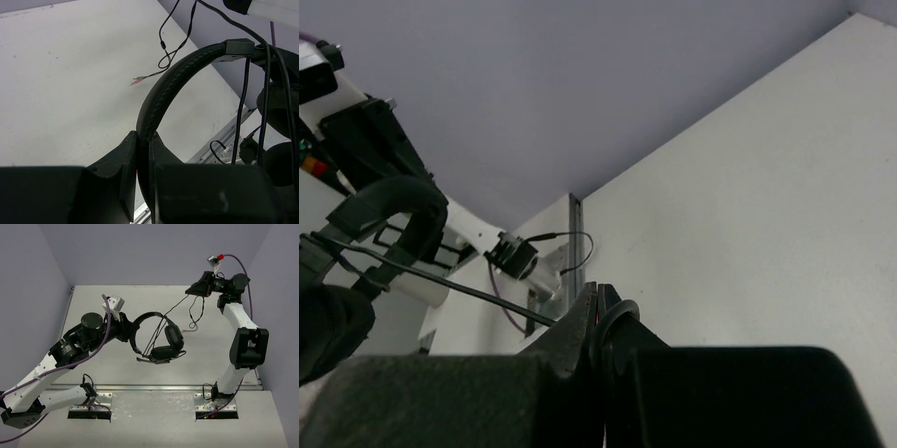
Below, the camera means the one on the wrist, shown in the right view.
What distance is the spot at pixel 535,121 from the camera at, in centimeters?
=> 86.4 centimeters
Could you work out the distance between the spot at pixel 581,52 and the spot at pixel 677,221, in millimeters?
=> 410 millimeters
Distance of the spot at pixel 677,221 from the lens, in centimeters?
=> 68.3 centimeters
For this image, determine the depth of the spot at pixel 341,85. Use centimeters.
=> 35.0 centimeters
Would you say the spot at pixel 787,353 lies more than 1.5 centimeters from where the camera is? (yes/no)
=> yes
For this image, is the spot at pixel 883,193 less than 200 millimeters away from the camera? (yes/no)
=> no
